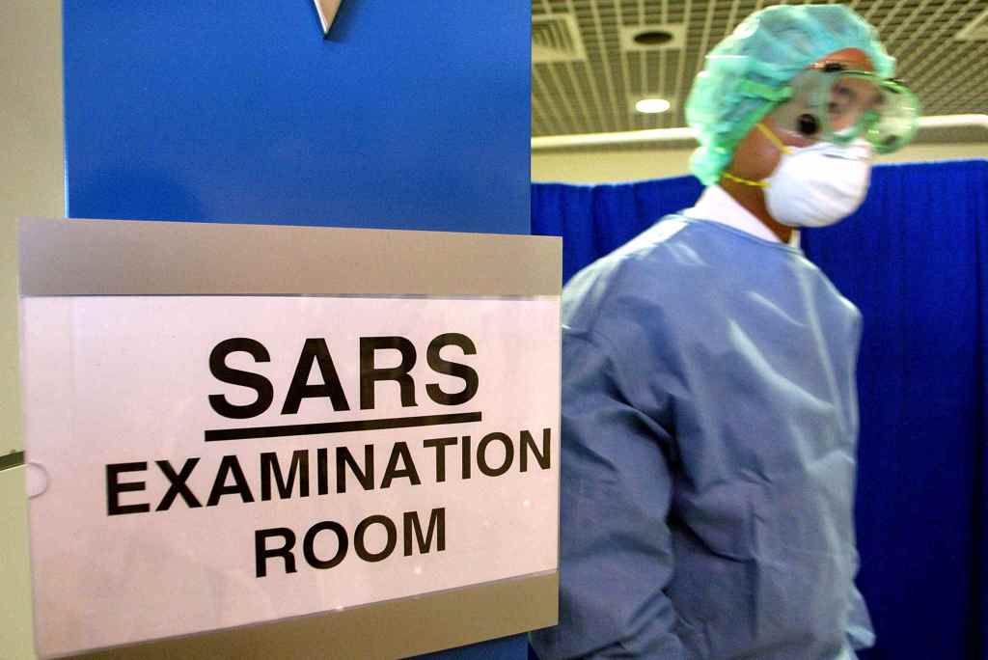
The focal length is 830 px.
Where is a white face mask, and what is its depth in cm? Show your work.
Location: (818, 183)
Opposite edges: (768, 206), (870, 160)
Apparent span = √((870 - 768)² + (206 - 160)²) = 112 px
Actual span ≈ 11.5 cm
Distance from the camera = focal length · actual span / apparent span = 830 · 11.5 / 112 = 85.2 cm
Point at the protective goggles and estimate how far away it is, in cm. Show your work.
Location: (849, 108)
Opposite edges: (776, 97), (918, 118)
Apparent span = √((918 - 776)² + (118 - 97)²) = 144 px
Actual span ≈ 14.8 cm
Distance from the camera = focal length · actual span / apparent span = 830 · 14.8 / 144 = 85.3 cm
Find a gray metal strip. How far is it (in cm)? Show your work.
Location: (279, 261)
Opposite edges: (17, 250), (560, 265)
Apparent span = √((560 - 17)² + (265 - 250)²) = 543 px
Actual span ≈ 31.3 cm
Distance from the camera = focal length · actual span / apparent span = 830 · 31.3 / 543 = 47.8 cm
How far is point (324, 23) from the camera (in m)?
0.501
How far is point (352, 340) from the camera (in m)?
0.490
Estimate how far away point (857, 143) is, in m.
0.859
